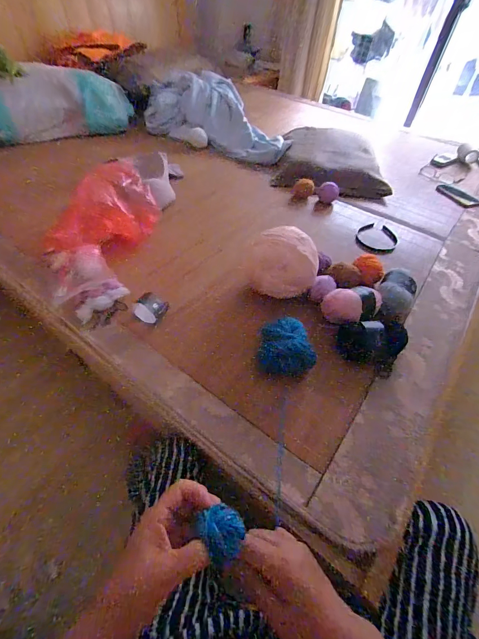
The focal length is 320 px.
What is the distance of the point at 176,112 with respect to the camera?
1.298m

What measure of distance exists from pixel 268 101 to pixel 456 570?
2.312 meters

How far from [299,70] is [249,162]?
1357 millimetres

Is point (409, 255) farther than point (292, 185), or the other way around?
point (292, 185)

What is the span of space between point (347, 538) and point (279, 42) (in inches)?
98.25

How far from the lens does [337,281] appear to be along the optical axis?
0.741 meters

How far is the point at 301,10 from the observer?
6.056 ft

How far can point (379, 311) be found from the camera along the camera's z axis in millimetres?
667

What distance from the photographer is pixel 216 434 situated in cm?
56.0

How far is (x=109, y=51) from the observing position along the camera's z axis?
1.437 metres

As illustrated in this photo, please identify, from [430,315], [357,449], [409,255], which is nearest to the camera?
[357,449]

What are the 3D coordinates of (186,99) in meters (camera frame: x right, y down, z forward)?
(-0.218, -0.907, 1.309)

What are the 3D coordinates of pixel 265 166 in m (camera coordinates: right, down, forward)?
(0.091, -0.545, 1.142)

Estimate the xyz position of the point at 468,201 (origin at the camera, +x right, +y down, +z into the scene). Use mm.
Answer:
(725, -374, 1026)

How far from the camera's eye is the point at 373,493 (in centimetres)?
50.3

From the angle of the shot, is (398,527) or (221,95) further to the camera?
(221,95)

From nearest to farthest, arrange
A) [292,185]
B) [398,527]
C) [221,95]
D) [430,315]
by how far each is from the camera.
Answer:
[398,527] < [430,315] < [292,185] < [221,95]

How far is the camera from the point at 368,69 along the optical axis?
2168 millimetres

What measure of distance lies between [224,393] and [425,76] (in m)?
2.407

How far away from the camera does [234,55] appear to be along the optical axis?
200.9 cm

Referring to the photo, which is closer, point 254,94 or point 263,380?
point 263,380

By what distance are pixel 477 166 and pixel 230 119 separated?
1014 millimetres

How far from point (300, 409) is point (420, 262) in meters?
0.564
